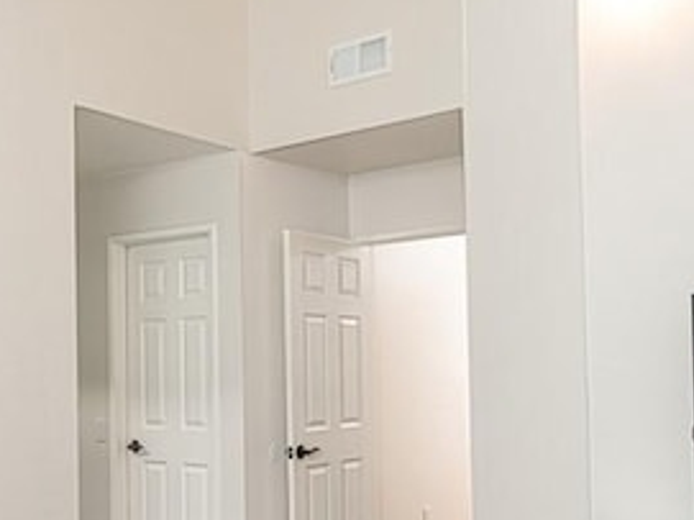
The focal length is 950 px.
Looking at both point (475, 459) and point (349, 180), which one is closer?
point (475, 459)

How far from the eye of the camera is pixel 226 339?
4.50 m

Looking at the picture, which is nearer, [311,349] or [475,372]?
[475,372]

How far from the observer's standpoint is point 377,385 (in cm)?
538

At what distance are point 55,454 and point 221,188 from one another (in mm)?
1596

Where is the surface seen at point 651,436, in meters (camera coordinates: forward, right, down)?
(2.89, 0.91, 0.54)

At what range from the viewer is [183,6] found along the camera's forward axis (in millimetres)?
4371

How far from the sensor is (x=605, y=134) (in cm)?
313

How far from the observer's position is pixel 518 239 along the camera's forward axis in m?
3.48

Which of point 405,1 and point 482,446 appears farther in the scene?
point 405,1

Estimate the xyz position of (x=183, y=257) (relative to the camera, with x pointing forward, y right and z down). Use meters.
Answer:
(4.79, -0.84, -0.01)

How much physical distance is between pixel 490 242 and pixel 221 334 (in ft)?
4.93

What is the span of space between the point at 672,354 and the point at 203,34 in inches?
103

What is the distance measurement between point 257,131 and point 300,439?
151cm

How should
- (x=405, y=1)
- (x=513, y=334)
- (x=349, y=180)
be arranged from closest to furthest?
(x=513, y=334), (x=405, y=1), (x=349, y=180)

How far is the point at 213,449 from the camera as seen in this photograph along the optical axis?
455 cm

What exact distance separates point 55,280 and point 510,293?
1725 millimetres

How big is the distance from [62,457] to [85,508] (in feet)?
5.38

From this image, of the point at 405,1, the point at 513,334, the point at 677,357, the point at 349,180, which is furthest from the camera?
the point at 349,180

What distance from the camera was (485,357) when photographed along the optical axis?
12.0 ft

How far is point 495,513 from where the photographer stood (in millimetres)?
3515

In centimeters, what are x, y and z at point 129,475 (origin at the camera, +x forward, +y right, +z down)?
(493, -117, 116)

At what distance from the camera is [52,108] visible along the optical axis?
368cm
